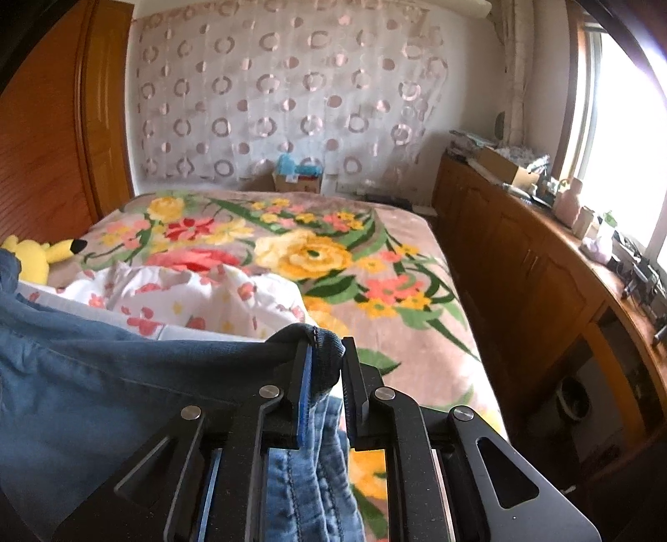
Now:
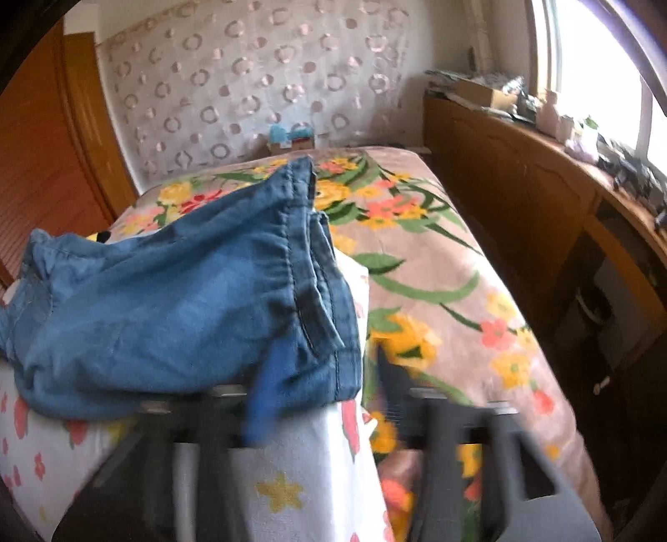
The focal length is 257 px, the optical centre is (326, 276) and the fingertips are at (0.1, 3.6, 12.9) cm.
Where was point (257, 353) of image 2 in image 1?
out of view
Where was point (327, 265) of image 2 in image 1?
[338, 489]
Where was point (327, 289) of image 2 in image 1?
[337, 527]
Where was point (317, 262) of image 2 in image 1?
[326, 481]
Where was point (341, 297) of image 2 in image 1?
[352, 539]
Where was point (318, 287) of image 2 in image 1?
[326, 526]
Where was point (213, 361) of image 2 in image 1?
out of view
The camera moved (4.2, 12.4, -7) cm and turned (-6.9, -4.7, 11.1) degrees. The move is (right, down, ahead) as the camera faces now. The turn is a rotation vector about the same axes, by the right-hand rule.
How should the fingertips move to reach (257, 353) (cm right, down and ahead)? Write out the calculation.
Match in image 1: out of view, so can't triangulate
Depth by eye ≈ 14.3 cm
Right of the camera ≈ -4.0 cm
Down from the camera ≈ 4.6 cm
From the fingertips = (right, down, depth) - fingertips = (-4.0, 4.6, 14.3) - (0.1, 3.6, 12.9) = (-4.1, 1.0, 1.4) cm
Between the fingers? maybe
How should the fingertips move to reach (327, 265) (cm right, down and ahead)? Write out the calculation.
Match in image 1: (338, 489)
Lens distortion: too large to triangulate
Depth by eye ≈ 20.0 cm
Right of the camera = (x - centre x) · depth / focal length = (327 - 326) · 20.0 / 257 = 0.1 cm
Down from the camera = (y - centre y) · depth / focal length = (265 - 276) · 20.0 / 257 = -0.9 cm
From the fingertips = (right, down, depth) - fingertips = (0.1, -0.9, 20.0) - (0.1, 3.6, 12.9) = (0.0, -4.5, 7.1) cm
Between the fingers? no
